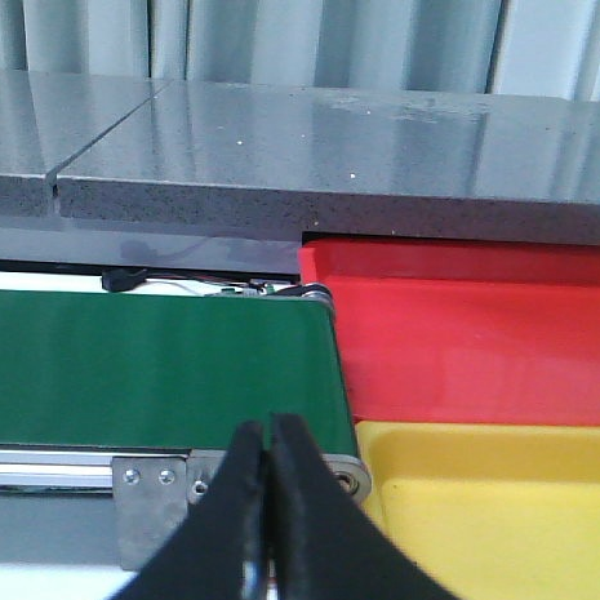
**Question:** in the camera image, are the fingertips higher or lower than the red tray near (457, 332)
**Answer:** lower

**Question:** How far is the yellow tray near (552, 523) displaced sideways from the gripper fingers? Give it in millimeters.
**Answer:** right: 149 millimeters

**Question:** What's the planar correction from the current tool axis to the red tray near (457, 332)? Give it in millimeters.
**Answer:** right: 150 millimeters, down: 136 millimeters

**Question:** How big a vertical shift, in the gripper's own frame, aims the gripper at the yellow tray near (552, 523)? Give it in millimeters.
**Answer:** down: 161 millimeters

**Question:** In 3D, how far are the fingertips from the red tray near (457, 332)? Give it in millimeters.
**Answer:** 422 millimeters

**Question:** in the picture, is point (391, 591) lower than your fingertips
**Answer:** yes

